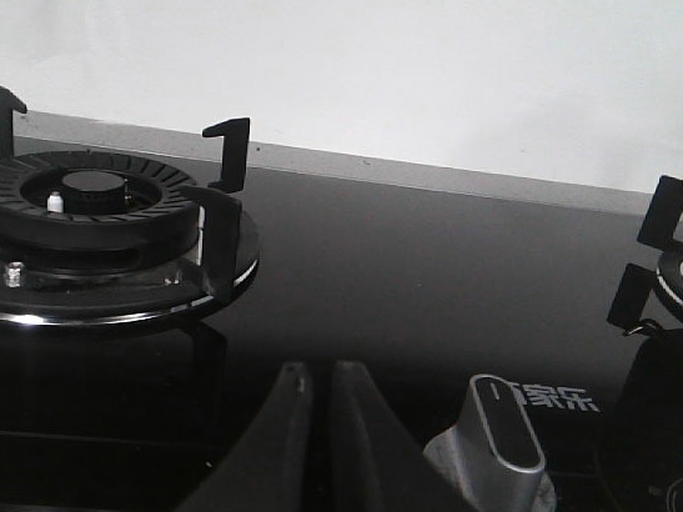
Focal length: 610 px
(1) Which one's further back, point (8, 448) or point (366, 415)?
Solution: point (8, 448)
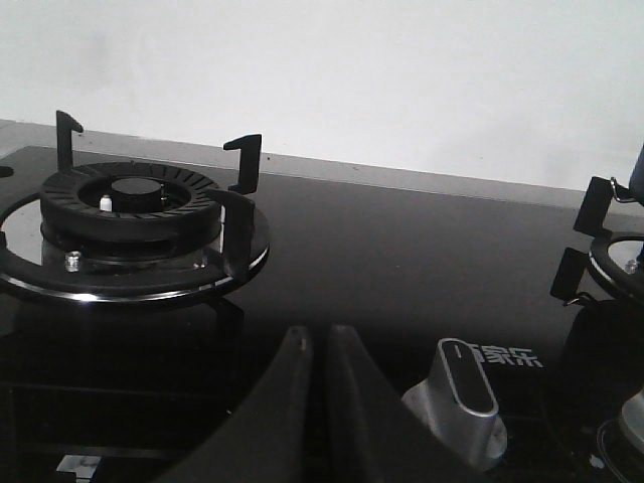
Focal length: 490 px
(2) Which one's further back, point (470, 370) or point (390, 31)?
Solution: point (390, 31)
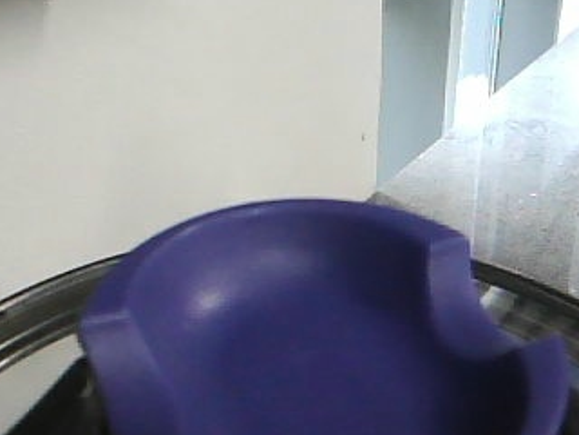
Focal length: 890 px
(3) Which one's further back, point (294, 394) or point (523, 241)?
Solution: point (523, 241)
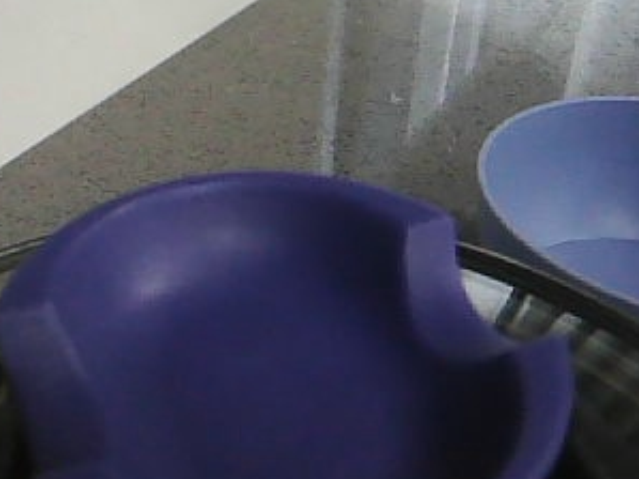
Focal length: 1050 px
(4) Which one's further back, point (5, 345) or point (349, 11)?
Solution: point (349, 11)
